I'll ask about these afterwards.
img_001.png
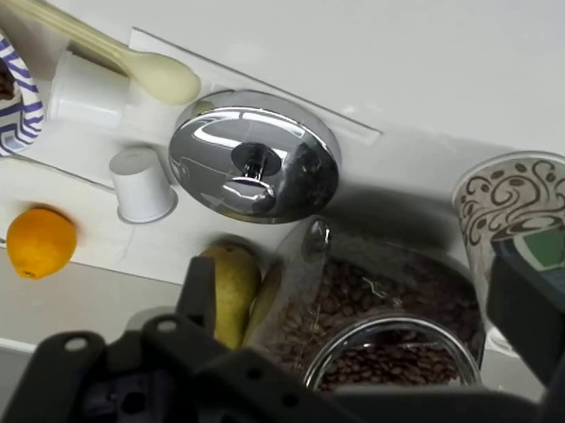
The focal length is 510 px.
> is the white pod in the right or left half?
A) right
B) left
B
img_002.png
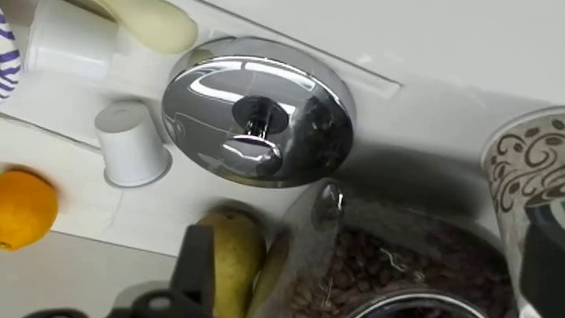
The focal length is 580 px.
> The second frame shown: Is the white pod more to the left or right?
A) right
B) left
B
